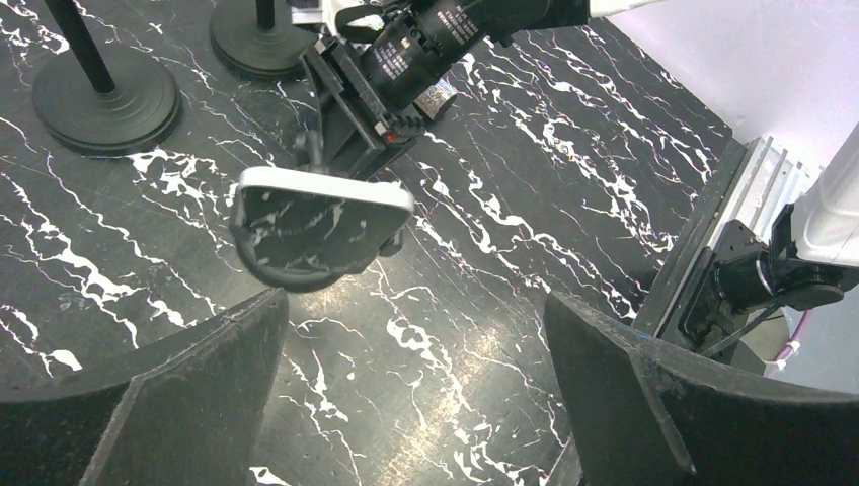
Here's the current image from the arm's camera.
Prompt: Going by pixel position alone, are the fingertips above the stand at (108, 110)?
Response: No

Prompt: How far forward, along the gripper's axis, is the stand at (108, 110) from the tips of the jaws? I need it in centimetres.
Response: 24.5 cm

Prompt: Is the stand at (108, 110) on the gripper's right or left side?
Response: Left

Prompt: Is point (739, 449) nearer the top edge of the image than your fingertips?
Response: No

